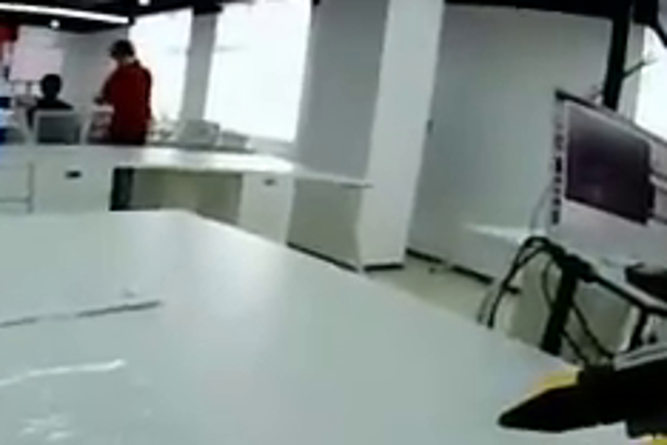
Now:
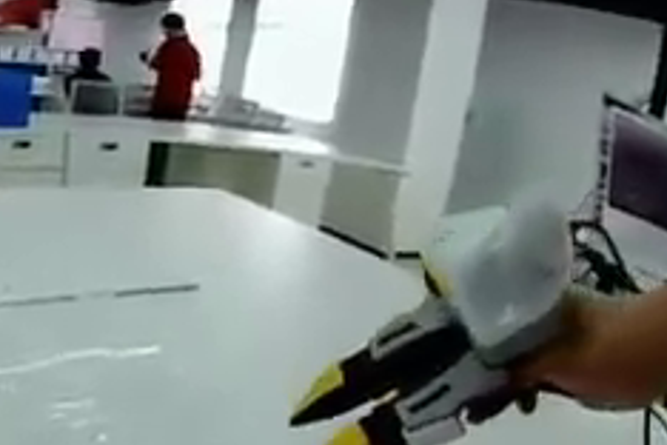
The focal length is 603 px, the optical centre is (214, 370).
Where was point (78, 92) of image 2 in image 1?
[40, 123]
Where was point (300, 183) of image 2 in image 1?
[264, 202]
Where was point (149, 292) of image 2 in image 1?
[116, 311]
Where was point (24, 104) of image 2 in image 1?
out of view
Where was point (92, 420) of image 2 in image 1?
[63, 434]
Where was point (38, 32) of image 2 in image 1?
out of view
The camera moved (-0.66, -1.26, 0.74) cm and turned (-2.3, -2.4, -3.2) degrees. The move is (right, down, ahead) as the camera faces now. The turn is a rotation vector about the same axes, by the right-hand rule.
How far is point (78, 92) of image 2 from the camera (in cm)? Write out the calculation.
Match in image 1: (40, 123)
Lens distortion: too large to triangulate
Depth by eye ≈ 410.8 cm
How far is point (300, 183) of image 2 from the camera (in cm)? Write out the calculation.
Match in image 1: (264, 202)
Lens distortion: too large to triangulate
Depth by eye ≈ 338.0 cm
